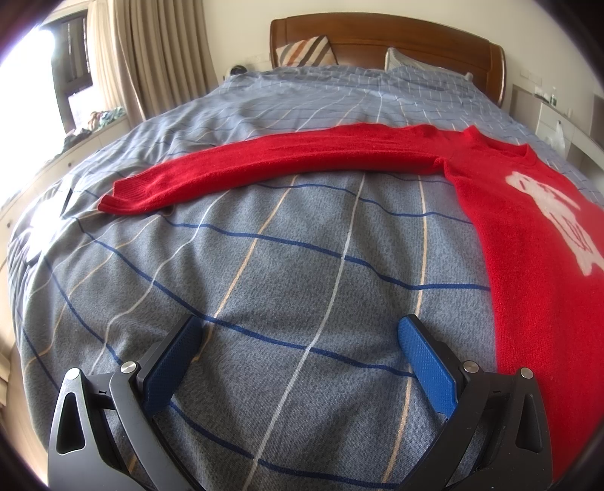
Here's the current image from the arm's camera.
**What's the distance to the bedspread at [302, 264] from the camera position in inches?**
4.4

**What's the distance to the surface at [465, 294] from the camera position in inches?**
3.6

**What's the distance to the surface at [344, 54] from the camera position in inches?**
47.6

